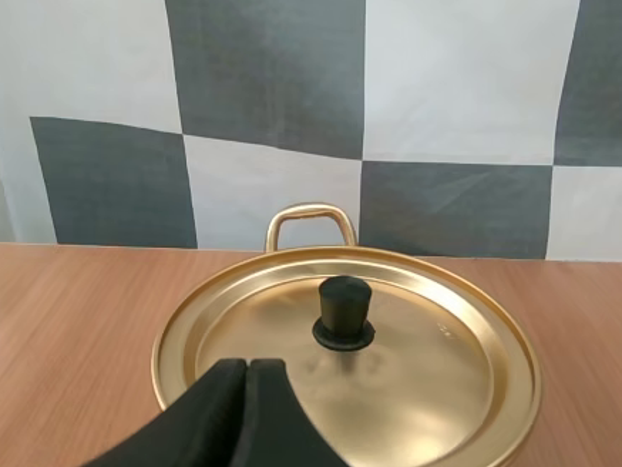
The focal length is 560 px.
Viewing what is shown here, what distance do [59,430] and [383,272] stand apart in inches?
7.70

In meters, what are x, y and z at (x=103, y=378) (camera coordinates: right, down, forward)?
(-0.124, 0.087, 0.329)

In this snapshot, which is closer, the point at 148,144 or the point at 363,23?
the point at 363,23

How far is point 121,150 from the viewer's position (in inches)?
19.49

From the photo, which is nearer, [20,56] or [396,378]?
[396,378]

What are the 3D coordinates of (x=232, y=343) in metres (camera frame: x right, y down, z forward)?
(-0.036, 0.051, 0.257)

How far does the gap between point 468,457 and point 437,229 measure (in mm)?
280

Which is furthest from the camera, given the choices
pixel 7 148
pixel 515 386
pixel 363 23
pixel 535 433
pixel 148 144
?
pixel 7 148

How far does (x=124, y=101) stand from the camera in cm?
47.1

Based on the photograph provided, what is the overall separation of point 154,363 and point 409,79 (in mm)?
297

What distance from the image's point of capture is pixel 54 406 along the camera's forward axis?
30.9 cm

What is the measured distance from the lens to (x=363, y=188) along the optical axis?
454 millimetres

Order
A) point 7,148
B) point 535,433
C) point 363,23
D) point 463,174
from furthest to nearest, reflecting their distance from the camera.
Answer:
point 7,148 > point 463,174 > point 363,23 > point 535,433

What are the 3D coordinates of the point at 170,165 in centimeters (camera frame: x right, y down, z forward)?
(-12.5, -6.0, 49.2)

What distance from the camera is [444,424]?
8.36 inches

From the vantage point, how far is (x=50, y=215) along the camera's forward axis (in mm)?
549

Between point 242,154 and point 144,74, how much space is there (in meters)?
0.103

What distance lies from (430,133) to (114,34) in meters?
0.265

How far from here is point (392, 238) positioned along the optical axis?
1.522 feet

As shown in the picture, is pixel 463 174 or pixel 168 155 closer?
pixel 463 174

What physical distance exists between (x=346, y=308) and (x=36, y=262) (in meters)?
0.313

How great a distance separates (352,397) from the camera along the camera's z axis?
22.0 centimetres

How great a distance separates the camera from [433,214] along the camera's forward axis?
45.6cm
